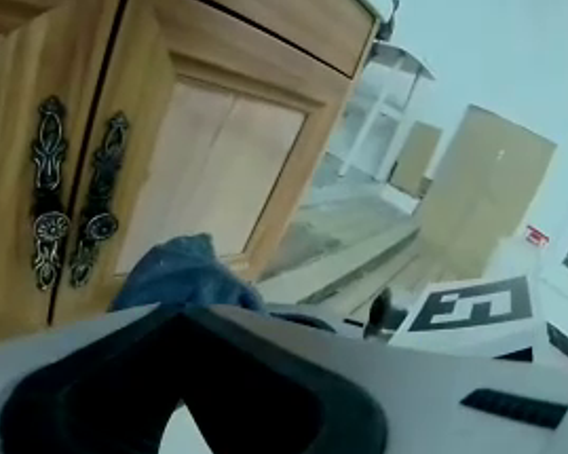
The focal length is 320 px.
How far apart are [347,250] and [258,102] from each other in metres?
1.086

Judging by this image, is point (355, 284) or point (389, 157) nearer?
point (355, 284)

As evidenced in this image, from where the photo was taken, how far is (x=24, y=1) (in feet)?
0.278

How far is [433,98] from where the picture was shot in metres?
2.166

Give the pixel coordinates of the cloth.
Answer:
(182, 271)

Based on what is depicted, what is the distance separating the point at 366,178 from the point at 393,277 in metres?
0.861

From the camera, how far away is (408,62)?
5.732ft

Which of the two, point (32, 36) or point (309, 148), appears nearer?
point (32, 36)

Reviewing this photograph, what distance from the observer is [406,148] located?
2302mm

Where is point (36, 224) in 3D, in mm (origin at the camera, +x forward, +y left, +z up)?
(155, 145, -6)

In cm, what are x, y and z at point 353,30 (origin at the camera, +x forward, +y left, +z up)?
(29.8, -8.3, 19.4)

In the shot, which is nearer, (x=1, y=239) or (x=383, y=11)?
(x=1, y=239)

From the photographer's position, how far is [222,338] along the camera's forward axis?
0.092 metres

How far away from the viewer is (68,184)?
0.161 meters

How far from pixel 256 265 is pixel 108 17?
346mm

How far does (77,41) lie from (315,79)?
226mm

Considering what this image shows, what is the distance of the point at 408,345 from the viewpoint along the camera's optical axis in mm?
131

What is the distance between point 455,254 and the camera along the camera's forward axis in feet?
7.210
